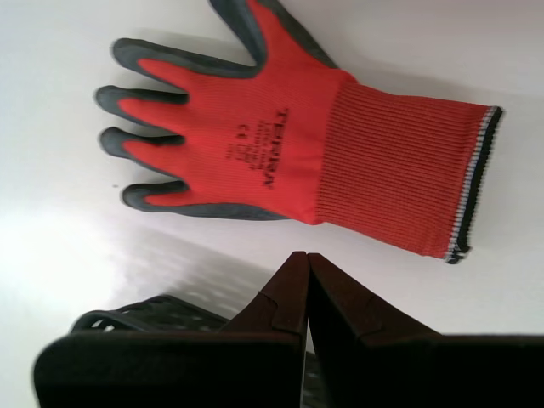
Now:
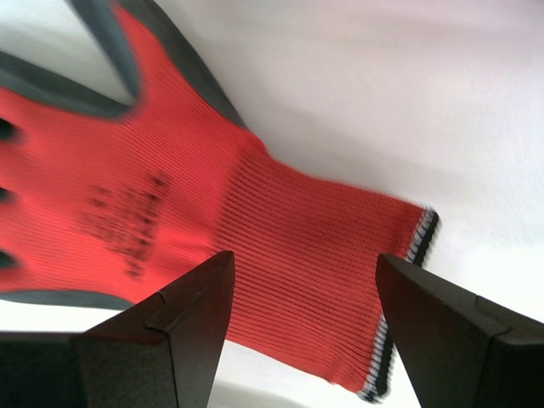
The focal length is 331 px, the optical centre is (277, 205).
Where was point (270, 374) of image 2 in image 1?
hidden
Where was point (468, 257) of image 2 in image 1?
[521, 201]
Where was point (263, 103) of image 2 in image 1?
[359, 72]
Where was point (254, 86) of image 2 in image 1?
[353, 59]
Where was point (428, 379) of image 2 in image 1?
on the gripper
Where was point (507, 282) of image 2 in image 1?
out of view
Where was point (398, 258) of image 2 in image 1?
on the gripper
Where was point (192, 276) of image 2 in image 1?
on the gripper
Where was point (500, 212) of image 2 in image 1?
out of view
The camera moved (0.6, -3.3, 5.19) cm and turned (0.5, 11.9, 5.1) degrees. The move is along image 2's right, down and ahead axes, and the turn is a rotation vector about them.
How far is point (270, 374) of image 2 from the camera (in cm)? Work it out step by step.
In image 1: hidden, so can't triangulate
Depth ≈ 16.0 cm
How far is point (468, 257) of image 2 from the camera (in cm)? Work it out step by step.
In image 1: (521, 201)
Lens distortion: small
Without the rotation = (521, 201) rotated by (-0.5, -11.9, -5.1) degrees = (427, 188)
Parallax in y = 188 - 257 = -69 px
Pixels from centre = 188 - 205 = -17 px
Depth = (focal length × move down - pixels from centre × move ahead) / parallax = (331 × (-3.3) - (-17) × 5.19) / (-69) = (-1092.3 - (-88.23)) / (-69) = -1004.07 / (-69) = 14.6 cm
